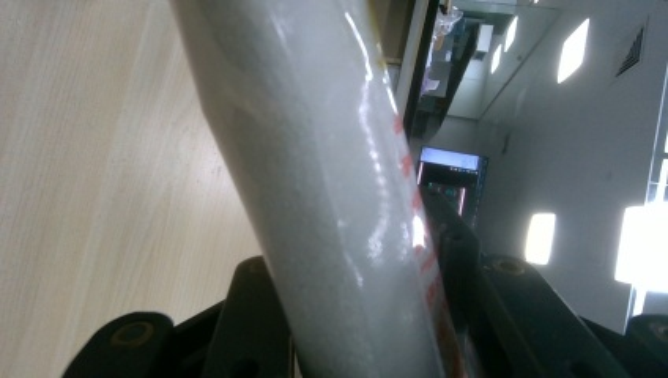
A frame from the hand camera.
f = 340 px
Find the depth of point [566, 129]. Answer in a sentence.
I'd estimate 318 centimetres.
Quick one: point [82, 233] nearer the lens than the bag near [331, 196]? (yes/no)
No
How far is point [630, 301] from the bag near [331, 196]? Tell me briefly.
About 338 centimetres.
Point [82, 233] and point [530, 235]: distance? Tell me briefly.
Around 387 centimetres.
